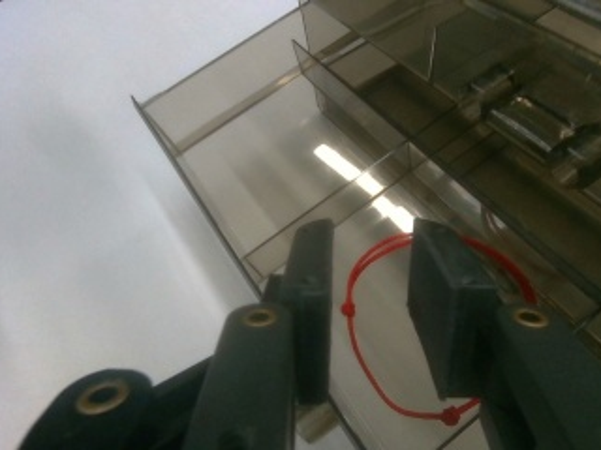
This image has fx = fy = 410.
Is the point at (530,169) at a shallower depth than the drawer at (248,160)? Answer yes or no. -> yes
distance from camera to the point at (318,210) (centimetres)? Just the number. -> 18.7
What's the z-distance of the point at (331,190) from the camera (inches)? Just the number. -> 7.5
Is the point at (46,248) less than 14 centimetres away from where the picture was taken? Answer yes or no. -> no
